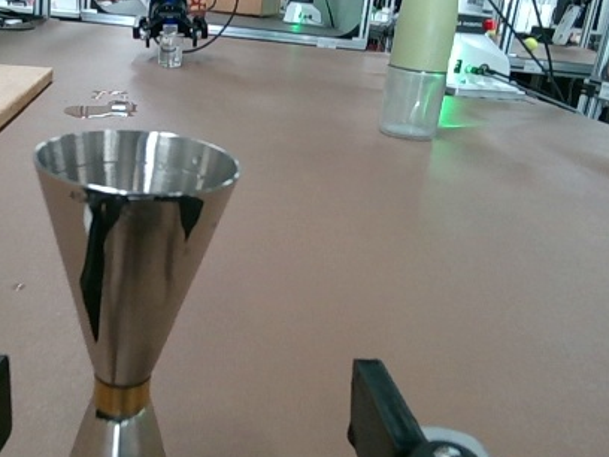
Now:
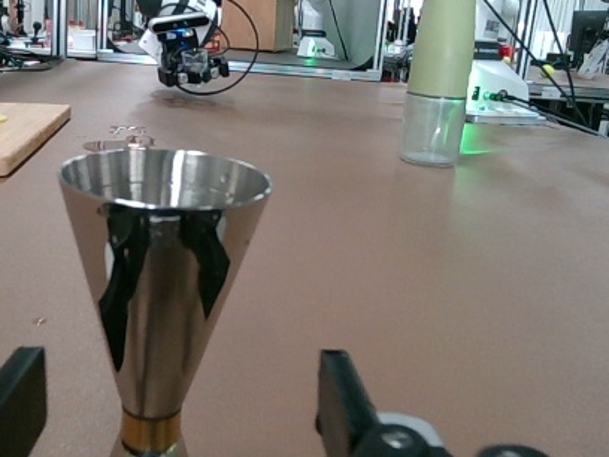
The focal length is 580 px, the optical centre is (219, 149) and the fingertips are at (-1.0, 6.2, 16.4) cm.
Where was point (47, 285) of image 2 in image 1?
[26, 251]
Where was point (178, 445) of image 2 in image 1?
[147, 410]
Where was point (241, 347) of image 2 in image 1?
[215, 315]
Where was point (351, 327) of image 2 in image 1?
[325, 299]
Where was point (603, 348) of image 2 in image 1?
[561, 321]
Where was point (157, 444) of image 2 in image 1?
[127, 410]
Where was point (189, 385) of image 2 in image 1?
[159, 355]
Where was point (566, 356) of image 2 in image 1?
[526, 328]
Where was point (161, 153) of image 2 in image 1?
[136, 134]
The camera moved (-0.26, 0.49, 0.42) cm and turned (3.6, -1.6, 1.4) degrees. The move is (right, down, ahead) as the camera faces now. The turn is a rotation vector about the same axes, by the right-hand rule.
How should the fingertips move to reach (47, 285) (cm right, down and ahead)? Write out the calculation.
In image 1: (26, 251)
Lens distortion: small
With the camera's turn undone = (26, 251) rotated by (-3.6, 1.6, -1.4) degrees = (44, 292)
Shift in y = 292 - 285 = 7 px, too small to triangulate
Depth by eye ~ 32.1 cm
Right of the camera = (x - centre x) * depth / focal length = (47 - 219) * 32.1 / 580 = -9.5 cm
Down from the camera = (y - centre y) * depth / focal length = (285 - 149) * 32.1 / 580 = 7.5 cm
Offset = (right, down, depth) - fingertips = (-9.5, 7.5, 32.1) - (-1.0, 6.2, 16.4) = (-8.5, 1.3, 15.7) cm
Would closing now pinch that exact spot? no
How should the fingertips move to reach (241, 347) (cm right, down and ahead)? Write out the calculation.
In image 1: (215, 315)
Lens distortion: small
With the camera's turn undone = (215, 315) rotated by (-3.6, 1.6, -1.4) degrees = (236, 355)
Shift in y = 355 - 347 = 8 px, too small to triangulate
Depth by eye ~ 27.4 cm
Right of the camera = (x - centre x) * depth / focal length = (241 - 219) * 27.4 / 580 = 1.0 cm
Down from the camera = (y - centre y) * depth / focal length = (347 - 149) * 27.4 / 580 = 9.4 cm
Offset = (right, down, depth) - fingertips = (1.0, 9.4, 27.4) - (-1.0, 6.2, 16.4) = (2.0, 3.2, 11.0) cm
Would closing now pinch that exact spot? no
